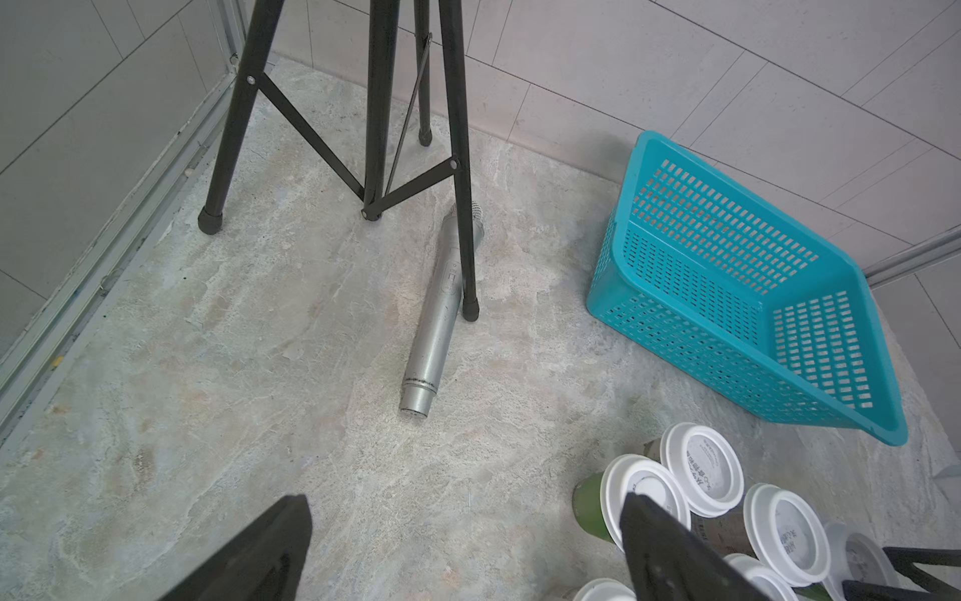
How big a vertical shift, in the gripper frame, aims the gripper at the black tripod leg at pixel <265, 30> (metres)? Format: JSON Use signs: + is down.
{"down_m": -0.141}
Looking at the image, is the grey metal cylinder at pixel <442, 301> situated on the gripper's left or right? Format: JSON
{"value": "left"}
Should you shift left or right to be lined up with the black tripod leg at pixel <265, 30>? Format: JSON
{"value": "left"}
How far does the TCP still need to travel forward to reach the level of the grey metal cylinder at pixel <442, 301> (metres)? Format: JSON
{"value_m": 0.233}
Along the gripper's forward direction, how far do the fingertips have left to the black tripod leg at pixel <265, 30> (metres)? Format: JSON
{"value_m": 0.204}
